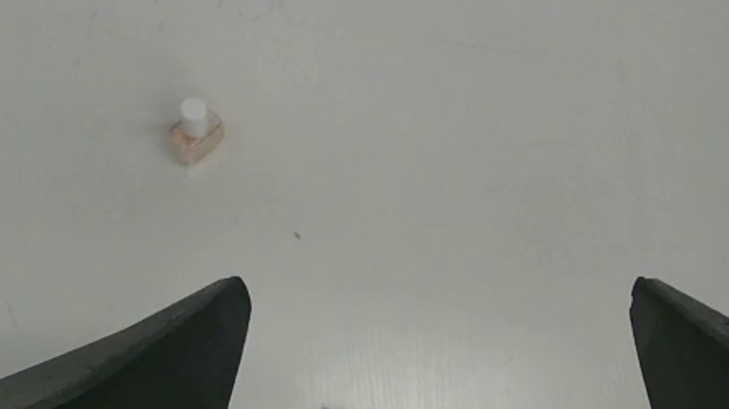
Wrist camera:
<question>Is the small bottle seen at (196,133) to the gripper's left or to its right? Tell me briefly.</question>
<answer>The small bottle seen at (196,133)? left.</answer>
